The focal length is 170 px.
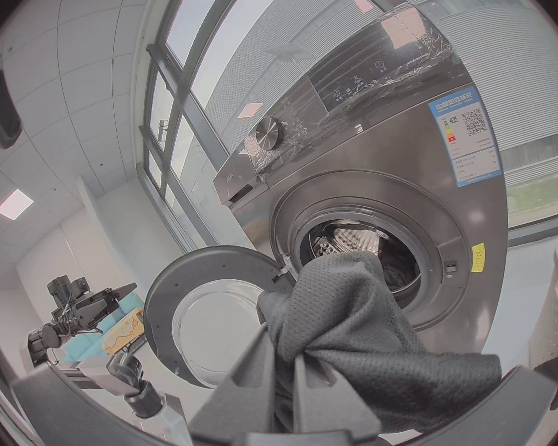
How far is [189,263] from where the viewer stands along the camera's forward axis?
37.4 cm

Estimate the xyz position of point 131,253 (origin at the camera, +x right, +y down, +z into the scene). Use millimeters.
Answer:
(-3025, 593, 2775)

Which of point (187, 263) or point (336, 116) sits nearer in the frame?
point (336, 116)

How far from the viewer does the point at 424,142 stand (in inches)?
6.22

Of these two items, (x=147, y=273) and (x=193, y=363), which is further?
(x=147, y=273)

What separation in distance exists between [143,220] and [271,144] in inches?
158.28

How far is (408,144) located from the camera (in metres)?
0.172

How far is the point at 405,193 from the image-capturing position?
0.682 ft

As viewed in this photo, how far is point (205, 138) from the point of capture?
129.8cm

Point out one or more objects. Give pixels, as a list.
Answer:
- garment [359,334]

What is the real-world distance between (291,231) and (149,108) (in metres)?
2.887

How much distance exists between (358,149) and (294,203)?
16.8 cm

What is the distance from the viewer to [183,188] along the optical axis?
2.443 m

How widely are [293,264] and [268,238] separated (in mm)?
100

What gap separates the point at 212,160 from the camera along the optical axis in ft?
4.342

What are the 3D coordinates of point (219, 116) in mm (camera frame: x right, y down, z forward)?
(-486, -888, 1245)

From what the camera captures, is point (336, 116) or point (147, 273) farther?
point (147, 273)

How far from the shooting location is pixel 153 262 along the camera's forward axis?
117.98 inches
